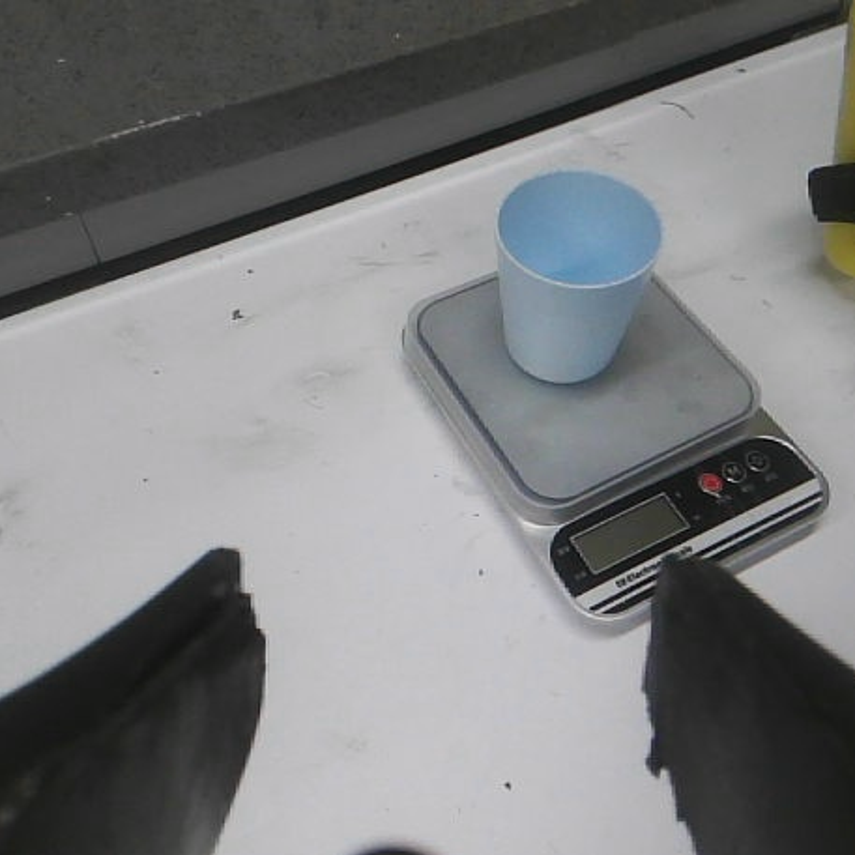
Width across the cup at (579,232), please. (Unit: cm) Tell me briefly.
Answer: The cup at (579,232): about 6.6cm.
Report the longest visible dimension of the cup at (579,232). (Unit: cm) Answer in a sentence.
Answer: I'd guess 9.9cm.
Find the distance between the cup at (579,232) and the camera. (Unit: cm) Answer in a sentence.
Answer: Its depth is about 44.0cm.
Let me check the distance from the scale at (644,463) to the cup at (579,232). (Unit: cm) Answer in a sentence.
Answer: That's roughly 11.4cm.
